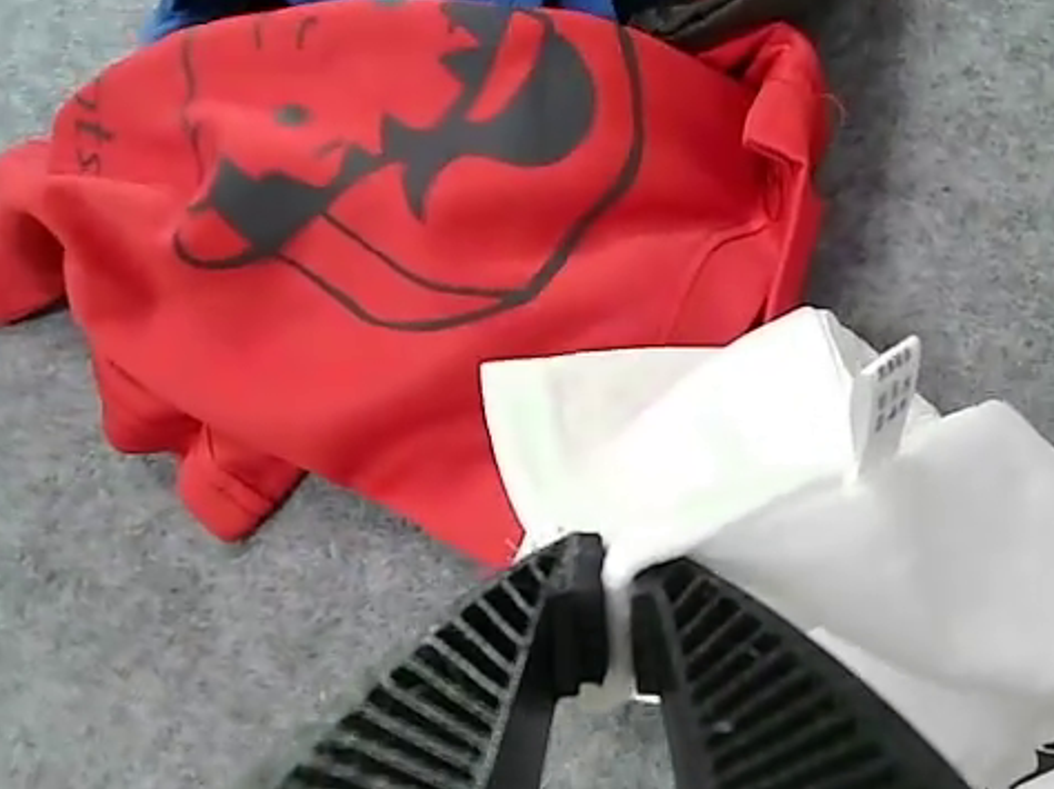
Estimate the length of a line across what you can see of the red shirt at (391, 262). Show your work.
True size ≈ 13.7 cm
Edges: (373, 499), (412, 0)
Size in the image = sqrt((412 - 373)^2 + (499 - 0)^2) = 501 px
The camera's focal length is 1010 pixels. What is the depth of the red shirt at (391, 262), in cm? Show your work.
Distance from the camera = focal length * true size / size in the image = 1010 * 13.7 / 501 = 27.6 cm
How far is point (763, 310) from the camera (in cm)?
27.4
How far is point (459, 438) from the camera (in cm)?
28.2
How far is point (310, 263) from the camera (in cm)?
26.3
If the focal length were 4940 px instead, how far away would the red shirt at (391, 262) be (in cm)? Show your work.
Distance from the camera = focal length * true size / size in the image = 4940 * 13.7 / 501 = 135.1 cm
